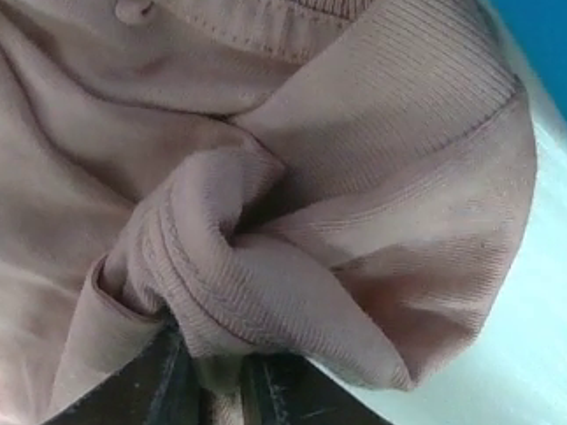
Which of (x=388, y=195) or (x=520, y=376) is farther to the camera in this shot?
(x=520, y=376)

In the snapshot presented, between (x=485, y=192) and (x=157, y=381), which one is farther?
(x=485, y=192)

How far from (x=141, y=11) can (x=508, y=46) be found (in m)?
0.061

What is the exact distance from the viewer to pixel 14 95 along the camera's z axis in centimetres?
13.2

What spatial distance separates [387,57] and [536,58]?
0.91 inches

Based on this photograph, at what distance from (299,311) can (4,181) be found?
0.071 meters

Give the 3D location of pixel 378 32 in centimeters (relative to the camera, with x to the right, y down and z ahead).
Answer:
(1.4, -2.8, 10.8)

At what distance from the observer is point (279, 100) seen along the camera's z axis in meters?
0.120

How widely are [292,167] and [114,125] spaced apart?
3.5cm

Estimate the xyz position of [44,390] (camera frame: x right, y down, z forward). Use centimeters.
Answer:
(-6.2, 4.6, 17.1)

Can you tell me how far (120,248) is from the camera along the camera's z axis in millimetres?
126

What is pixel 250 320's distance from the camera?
111 mm

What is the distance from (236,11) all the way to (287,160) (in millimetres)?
28

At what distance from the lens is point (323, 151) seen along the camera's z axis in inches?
4.85

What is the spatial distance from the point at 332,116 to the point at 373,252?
2.6 cm

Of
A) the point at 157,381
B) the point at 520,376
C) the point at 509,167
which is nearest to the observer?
the point at 157,381

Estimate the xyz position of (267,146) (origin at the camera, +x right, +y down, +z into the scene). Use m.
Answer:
(-0.003, -0.012, 0.126)

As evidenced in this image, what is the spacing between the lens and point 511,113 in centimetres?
11.1

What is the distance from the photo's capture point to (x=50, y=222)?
145 mm

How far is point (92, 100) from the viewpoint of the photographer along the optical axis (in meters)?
0.129

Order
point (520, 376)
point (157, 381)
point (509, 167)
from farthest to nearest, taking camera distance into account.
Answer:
1. point (520, 376)
2. point (509, 167)
3. point (157, 381)

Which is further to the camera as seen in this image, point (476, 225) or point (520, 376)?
point (520, 376)

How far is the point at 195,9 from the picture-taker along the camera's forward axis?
0.383ft
